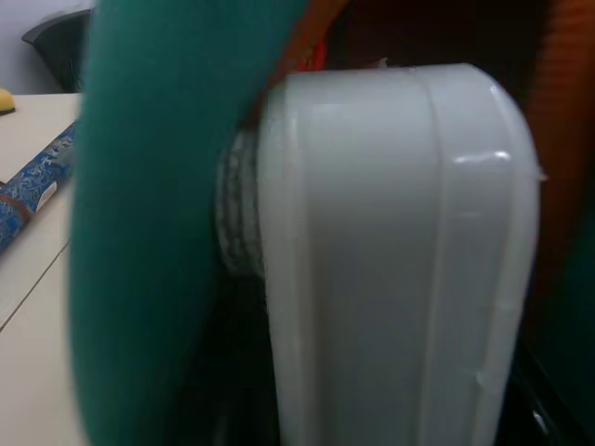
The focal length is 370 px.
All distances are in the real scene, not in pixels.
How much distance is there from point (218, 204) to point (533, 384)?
6.0 cm

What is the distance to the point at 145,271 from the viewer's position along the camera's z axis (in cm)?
6.6

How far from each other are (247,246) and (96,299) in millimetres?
27

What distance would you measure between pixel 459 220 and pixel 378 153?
0.056ft

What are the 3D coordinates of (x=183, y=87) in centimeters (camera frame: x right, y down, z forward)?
(-1.9, -2.3, 6.1)

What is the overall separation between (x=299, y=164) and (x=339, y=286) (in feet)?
0.068

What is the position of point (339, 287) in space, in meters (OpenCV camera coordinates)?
(0.007, 0.010, 0.060)

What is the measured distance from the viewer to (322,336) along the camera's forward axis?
0.059m

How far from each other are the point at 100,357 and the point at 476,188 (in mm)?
71

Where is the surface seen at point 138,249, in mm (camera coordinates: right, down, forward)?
(-28, 4, 64)

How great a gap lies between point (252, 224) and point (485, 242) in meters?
0.039

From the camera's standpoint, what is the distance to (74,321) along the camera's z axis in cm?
6.4

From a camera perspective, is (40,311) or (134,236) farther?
(40,311)

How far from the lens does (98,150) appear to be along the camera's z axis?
0.058 m

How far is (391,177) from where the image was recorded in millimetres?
59

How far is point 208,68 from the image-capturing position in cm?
6.2

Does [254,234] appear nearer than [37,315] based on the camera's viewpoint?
Yes

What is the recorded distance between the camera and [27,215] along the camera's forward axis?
324 millimetres

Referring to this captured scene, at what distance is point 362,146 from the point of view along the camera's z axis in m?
0.060

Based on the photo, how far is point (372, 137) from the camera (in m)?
0.061
